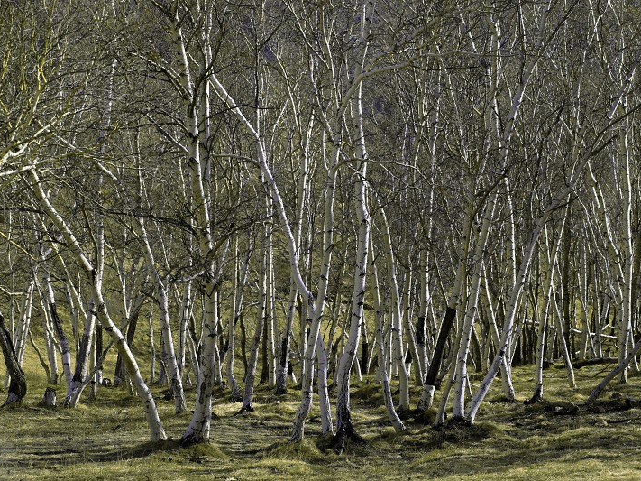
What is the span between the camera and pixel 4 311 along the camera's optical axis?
3676cm

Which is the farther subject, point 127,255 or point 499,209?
point 127,255

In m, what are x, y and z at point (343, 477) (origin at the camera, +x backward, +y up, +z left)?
(-8.90, -2.95, -0.28)

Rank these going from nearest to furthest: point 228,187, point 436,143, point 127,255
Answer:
1. point 228,187
2. point 436,143
3. point 127,255

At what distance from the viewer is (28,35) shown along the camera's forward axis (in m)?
8.63

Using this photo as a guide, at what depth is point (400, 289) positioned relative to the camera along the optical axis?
1943 centimetres

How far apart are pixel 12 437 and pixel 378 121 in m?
12.9

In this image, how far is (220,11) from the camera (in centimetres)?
1078

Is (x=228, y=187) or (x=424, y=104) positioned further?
(x=424, y=104)

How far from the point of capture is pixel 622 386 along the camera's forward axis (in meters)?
14.4

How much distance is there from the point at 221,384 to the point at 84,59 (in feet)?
37.8

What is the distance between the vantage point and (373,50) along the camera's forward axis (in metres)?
13.6

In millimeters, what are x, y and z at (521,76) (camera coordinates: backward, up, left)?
(-10701, 2464, -3019)

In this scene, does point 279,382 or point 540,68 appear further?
point 279,382

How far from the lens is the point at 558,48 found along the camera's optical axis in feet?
43.9

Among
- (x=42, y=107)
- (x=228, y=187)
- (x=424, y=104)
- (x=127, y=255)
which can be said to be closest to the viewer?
(x=42, y=107)

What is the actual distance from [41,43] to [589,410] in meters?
10.7

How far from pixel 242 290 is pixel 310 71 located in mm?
6718

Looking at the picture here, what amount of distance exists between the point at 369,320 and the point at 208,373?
32.2 metres

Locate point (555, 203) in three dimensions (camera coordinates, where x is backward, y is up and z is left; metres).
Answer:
(-10.90, 0.57, -3.60)

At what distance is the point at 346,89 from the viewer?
10635 millimetres

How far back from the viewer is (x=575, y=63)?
1349cm

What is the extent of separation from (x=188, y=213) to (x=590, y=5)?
27.6ft
